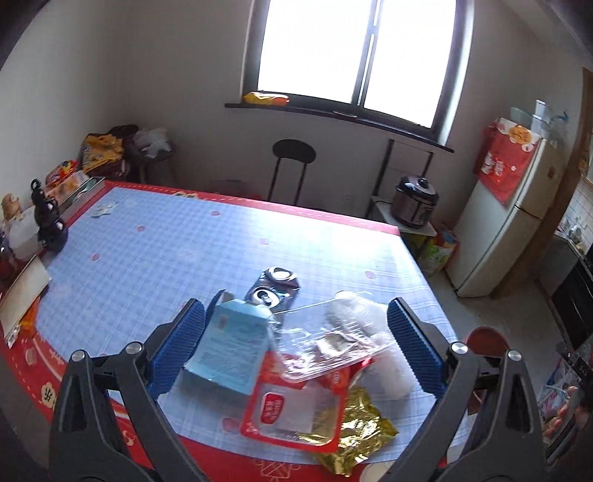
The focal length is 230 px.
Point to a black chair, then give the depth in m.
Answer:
(294, 150), 1.188 m

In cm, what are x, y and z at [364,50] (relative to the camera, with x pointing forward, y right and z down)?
(103.7, 42.9, -119.0)

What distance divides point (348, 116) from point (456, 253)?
135.1 cm

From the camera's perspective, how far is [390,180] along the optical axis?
4.924 ft

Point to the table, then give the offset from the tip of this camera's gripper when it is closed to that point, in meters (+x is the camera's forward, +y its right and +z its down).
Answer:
[166, 245], offset (0.374, -0.325, -0.017)

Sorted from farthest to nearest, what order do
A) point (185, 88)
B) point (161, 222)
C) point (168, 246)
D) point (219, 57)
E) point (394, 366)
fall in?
1. point (185, 88)
2. point (219, 57)
3. point (161, 222)
4. point (168, 246)
5. point (394, 366)

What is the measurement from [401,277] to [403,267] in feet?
0.122

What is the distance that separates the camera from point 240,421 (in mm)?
251

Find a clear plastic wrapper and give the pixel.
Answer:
[329,337]

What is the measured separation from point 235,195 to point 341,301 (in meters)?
1.156

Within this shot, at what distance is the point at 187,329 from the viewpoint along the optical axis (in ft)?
0.286

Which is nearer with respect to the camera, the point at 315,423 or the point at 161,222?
the point at 315,423

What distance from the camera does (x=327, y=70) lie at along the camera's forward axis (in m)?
1.155

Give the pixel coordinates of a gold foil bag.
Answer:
(356,433)

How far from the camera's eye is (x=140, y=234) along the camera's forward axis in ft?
1.694

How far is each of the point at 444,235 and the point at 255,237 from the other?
5.269ft

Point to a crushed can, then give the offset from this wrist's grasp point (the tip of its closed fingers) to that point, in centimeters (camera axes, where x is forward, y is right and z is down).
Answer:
(274, 286), offset (32.3, -4.4, 6.2)

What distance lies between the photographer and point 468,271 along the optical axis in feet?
4.466

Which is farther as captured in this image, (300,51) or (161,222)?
(300,51)

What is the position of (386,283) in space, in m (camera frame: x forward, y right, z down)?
(0.511, 0.214, 0.108)

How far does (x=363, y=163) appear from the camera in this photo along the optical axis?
1425mm

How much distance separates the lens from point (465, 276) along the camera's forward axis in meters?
1.391

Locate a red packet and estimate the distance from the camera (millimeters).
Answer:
[292, 411], 257 millimeters
